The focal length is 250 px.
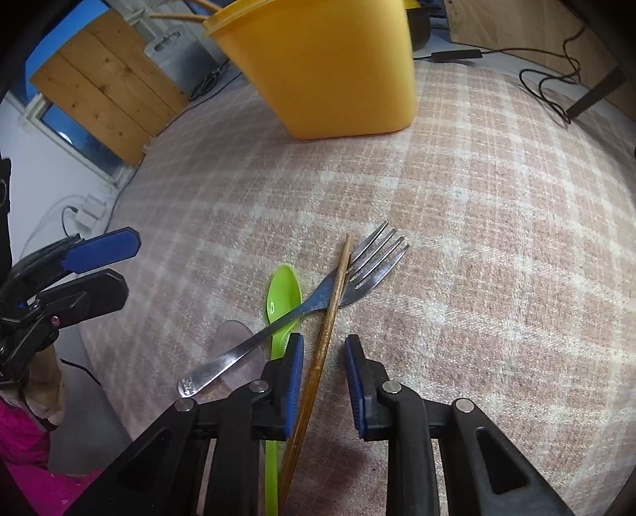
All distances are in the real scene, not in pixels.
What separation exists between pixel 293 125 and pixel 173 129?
0.407 m

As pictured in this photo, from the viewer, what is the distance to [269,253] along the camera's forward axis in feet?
0.548

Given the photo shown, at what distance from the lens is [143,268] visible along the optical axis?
23.1 cm

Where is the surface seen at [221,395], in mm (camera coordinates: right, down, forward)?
(-67, 82, 143)

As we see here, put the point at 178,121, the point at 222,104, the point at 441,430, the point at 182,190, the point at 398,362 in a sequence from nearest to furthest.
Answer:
1. the point at 441,430
2. the point at 398,362
3. the point at 182,190
4. the point at 222,104
5. the point at 178,121

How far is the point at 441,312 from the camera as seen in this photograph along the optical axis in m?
0.116

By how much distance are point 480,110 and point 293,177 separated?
0.606 feet

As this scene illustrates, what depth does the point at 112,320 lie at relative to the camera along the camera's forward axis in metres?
0.230

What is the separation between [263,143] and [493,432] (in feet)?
0.905

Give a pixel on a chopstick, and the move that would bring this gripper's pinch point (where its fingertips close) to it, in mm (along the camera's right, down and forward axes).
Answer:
(328, 330), offset (3, -7, 1)

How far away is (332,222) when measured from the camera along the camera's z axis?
0.158 meters

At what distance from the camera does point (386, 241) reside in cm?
13.9

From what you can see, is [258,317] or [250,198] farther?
[250,198]

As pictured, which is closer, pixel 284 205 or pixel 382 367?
pixel 382 367

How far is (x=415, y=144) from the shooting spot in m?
0.157

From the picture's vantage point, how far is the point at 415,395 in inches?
2.77

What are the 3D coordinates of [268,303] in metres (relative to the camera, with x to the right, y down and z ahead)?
(-0.032, 0.017, 0.148)

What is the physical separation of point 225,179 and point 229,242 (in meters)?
0.083
